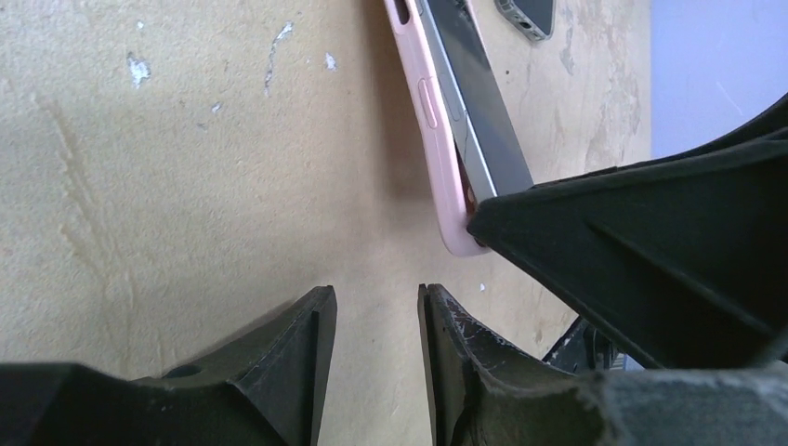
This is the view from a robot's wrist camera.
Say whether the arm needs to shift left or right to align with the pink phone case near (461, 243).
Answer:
right
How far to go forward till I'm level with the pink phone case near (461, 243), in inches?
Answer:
0.4 inches
